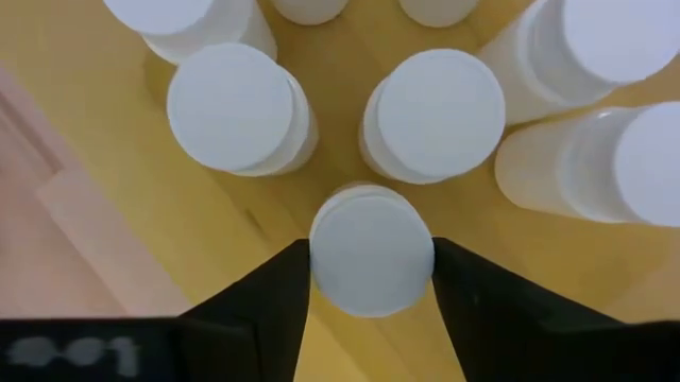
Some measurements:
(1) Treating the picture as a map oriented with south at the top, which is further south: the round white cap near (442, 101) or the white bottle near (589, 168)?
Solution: the round white cap
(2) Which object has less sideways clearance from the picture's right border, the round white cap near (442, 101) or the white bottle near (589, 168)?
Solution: the white bottle
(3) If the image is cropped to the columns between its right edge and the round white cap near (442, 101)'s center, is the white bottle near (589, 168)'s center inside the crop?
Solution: yes
